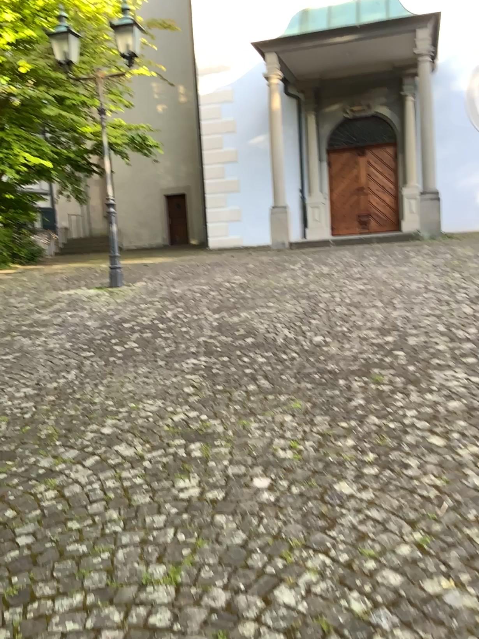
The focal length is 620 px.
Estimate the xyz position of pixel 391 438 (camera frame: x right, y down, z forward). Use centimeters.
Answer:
(68, 54, 284)

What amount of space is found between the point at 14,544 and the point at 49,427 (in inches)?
47.6

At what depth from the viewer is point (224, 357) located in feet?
14.6

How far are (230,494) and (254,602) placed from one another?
672 millimetres

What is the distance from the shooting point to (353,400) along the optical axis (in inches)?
132

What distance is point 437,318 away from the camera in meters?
4.67

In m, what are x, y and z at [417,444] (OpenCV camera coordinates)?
(0.78, 0.55, 2.75)

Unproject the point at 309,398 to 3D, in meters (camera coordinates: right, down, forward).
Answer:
(0.39, 0.43, 3.48)

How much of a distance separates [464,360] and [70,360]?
9.50 ft

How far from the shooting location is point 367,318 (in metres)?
4.92

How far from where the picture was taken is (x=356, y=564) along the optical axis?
77.5 inches

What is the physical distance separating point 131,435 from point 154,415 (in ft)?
0.93

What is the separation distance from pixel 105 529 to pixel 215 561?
50 cm

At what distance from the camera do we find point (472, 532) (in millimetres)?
2084

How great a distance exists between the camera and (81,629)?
179 centimetres

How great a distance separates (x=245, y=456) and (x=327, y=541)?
773 mm

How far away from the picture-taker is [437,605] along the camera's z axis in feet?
5.76

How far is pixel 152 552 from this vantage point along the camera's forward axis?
84.5 inches
